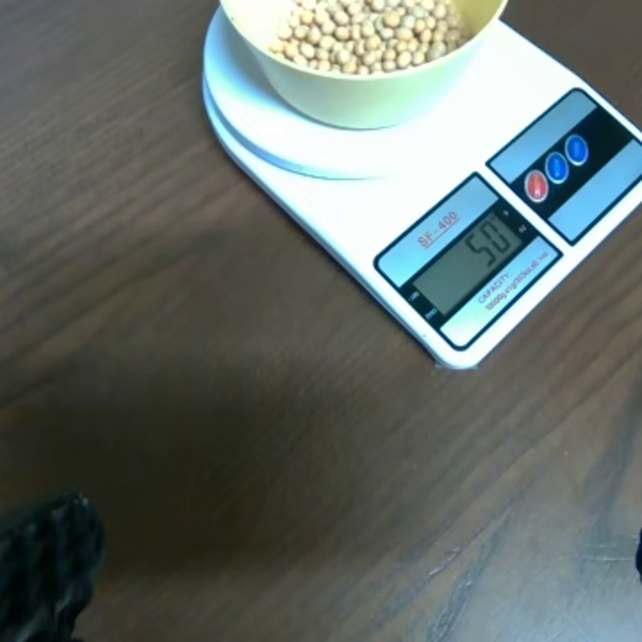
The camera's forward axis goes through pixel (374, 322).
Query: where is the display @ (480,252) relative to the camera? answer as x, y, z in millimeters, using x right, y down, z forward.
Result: (46, -31, 253)
